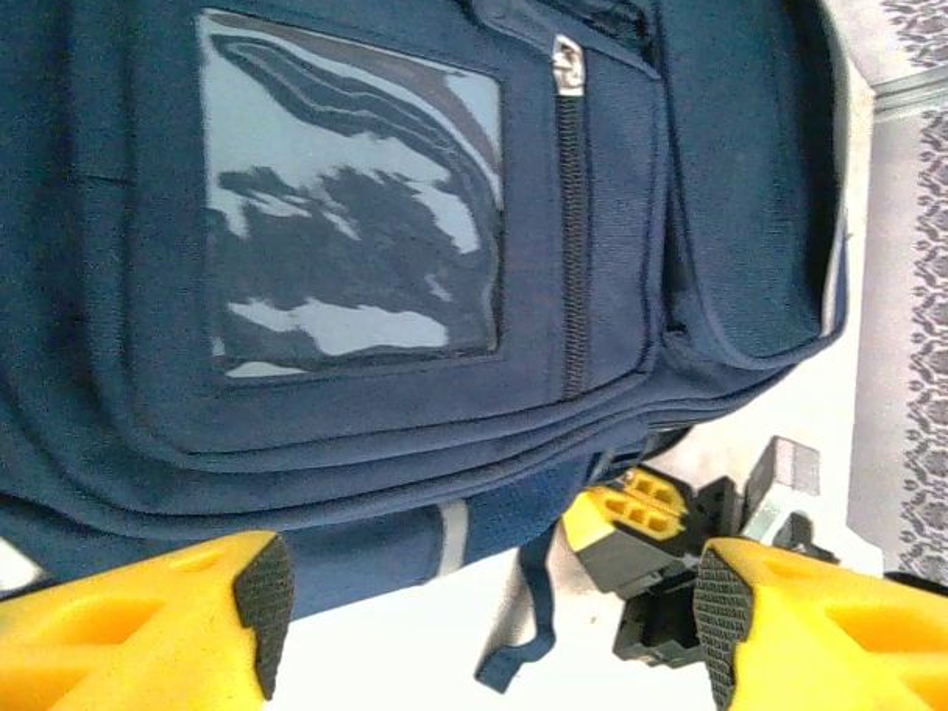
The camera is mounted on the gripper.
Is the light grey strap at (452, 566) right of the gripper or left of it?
left
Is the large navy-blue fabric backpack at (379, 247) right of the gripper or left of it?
left
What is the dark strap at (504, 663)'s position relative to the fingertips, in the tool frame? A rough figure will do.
right by 0 inches / down by 9 inches / forward by 6 inches
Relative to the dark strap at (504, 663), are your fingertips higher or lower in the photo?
higher
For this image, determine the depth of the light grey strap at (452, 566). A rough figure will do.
9 inches
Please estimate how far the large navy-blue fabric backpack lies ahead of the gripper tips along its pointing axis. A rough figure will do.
3 inches
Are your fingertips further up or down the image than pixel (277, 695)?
up
